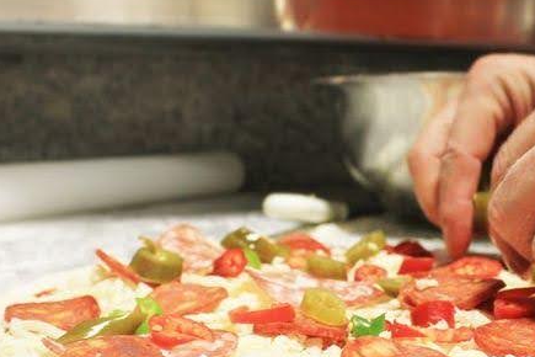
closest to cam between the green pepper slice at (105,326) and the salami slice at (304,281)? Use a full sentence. In the comparison between the green pepper slice at (105,326) and the salami slice at (304,281), the closer to the camera is the green pepper slice.
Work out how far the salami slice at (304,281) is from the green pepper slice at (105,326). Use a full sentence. Taking depth into account, the salami slice at (304,281) and the green pepper slice at (105,326) are 12.2 centimetres apart.
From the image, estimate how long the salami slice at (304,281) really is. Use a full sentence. Measured along its longest side, the salami slice at (304,281) is about 6.4 centimetres.
